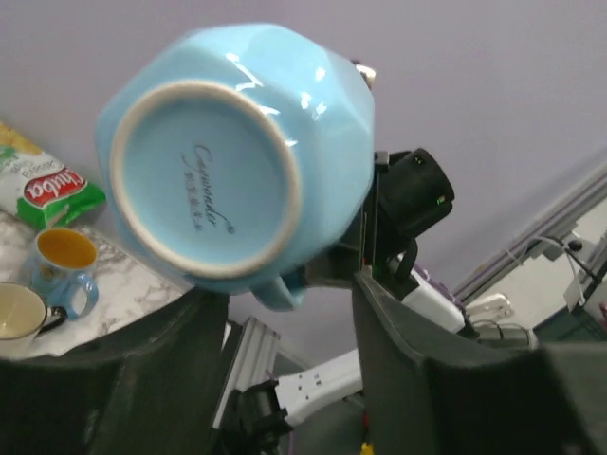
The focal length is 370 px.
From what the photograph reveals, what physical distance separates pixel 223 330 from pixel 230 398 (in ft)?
2.051

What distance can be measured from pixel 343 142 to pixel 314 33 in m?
0.613

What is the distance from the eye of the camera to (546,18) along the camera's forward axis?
584 mm

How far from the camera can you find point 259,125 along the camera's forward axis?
0.248 ft

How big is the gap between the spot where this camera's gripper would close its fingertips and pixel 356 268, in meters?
0.091

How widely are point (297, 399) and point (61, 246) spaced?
1.437 ft

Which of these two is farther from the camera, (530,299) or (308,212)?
(530,299)

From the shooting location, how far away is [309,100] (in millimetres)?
82

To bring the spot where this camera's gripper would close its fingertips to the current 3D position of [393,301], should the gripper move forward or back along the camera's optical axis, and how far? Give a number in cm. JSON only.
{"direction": "back", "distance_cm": 4.2}

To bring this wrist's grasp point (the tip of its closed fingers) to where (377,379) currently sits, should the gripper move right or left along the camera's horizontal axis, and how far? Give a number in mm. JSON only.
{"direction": "right", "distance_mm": 25}

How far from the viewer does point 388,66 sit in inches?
24.91

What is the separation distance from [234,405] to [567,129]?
77.1cm

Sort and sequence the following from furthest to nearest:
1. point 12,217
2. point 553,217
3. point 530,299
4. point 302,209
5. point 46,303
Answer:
point 530,299 → point 553,217 → point 12,217 → point 46,303 → point 302,209

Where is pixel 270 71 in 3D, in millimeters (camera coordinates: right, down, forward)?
(-8, -35, 81)

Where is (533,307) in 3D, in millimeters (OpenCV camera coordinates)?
(1397, 465, 2261)

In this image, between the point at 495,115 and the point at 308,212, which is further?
the point at 495,115

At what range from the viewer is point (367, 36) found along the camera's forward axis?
61.6cm

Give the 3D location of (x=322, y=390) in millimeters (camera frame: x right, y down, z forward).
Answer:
(25, 237, 555)

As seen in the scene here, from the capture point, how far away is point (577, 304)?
584 millimetres

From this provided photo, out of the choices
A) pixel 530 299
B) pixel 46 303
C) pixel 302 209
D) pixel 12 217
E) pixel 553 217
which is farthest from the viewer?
pixel 530 299

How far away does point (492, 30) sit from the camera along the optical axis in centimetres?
59.7

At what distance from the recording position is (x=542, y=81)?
2.044 feet

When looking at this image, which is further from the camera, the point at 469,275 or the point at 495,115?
the point at 469,275

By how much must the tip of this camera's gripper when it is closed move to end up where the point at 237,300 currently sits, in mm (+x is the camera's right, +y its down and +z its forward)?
(-156, 144, 731)

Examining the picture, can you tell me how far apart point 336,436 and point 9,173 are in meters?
0.796

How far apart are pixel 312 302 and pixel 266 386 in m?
0.312

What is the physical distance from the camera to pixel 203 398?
0.366 ft
